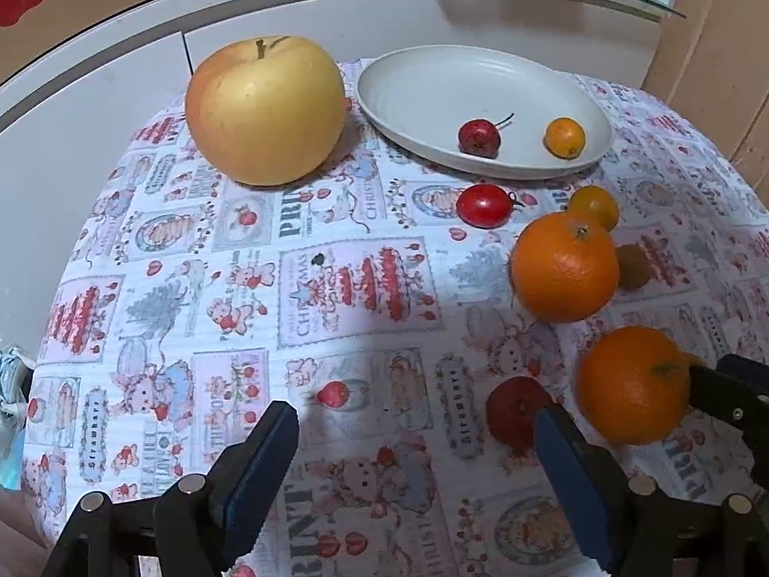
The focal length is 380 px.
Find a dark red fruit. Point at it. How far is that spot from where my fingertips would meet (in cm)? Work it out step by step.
Where the fingertips would meet: at (411, 405), depth ≈ 13.1 cm
Dark red fruit: at (484, 204), depth ≈ 19.0 cm
Forward = object depth − fingertip depth = 19.0 − 13.1 = 5.9 cm
Right of the fingertips ≈ 3.8 cm
Down from the fingertips ≈ -8.8 cm
Total distance = √(forward² + right² + down²) = √(5.9² + 3.8² + (-8.8)²) = 11.3 cm
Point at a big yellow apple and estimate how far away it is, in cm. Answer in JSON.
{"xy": [268, 100], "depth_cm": 15.0}
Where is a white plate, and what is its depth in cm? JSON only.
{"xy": [419, 95], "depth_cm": 26.8}
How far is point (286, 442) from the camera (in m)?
0.101
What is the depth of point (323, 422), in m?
0.140
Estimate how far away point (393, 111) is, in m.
0.250
